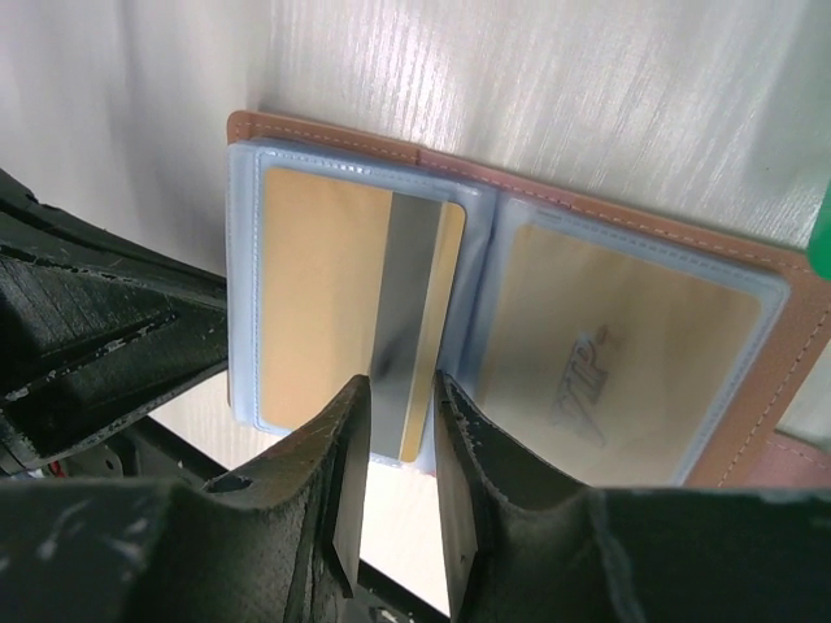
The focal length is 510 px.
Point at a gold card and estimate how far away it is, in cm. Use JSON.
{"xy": [613, 351], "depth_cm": 12.2}
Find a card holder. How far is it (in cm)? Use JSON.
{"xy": [688, 327], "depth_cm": 11.3}
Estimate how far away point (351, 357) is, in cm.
15.1
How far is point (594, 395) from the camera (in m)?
0.128
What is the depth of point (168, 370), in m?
0.161
